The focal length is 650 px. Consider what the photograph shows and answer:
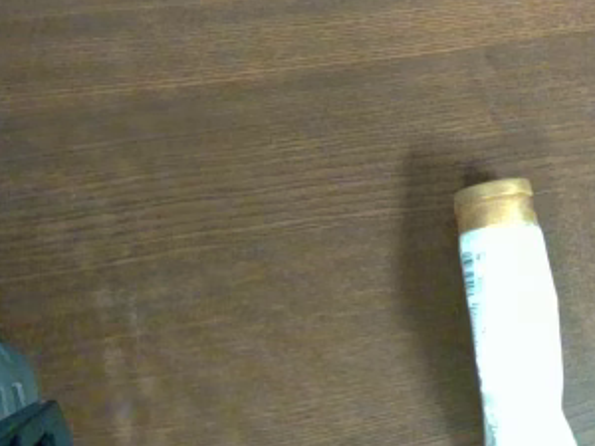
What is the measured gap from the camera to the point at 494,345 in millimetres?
356

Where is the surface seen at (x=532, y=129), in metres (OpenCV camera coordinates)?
(0.157, -0.062, 0.413)

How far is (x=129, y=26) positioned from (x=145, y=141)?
0.261ft

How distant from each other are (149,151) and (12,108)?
3.64 inches

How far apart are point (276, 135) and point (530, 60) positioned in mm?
179

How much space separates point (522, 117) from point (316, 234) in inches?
6.23

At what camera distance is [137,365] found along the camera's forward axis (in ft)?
1.359

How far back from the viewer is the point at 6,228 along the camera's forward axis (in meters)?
0.432

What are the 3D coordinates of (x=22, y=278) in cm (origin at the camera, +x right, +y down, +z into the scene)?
(-16.7, 3.4, 42.7)

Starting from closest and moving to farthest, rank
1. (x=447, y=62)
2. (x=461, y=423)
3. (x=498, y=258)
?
(x=498, y=258), (x=461, y=423), (x=447, y=62)

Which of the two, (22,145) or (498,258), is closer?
(498,258)

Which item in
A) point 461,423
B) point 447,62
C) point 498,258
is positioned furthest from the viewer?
point 447,62

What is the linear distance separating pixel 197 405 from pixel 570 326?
0.239 meters

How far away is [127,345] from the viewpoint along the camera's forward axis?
16.38 inches

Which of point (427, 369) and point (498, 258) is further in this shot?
point (427, 369)

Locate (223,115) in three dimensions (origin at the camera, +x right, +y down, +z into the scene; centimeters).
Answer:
(-4.7, -7.0, 43.0)

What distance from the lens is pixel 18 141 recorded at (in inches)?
17.26

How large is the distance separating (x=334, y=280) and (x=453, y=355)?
8.9 cm

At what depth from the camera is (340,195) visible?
41.8 centimetres

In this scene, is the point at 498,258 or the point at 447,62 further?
the point at 447,62

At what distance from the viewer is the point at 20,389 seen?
1.288ft

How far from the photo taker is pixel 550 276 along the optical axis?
14.26 inches

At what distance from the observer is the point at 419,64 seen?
0.424m
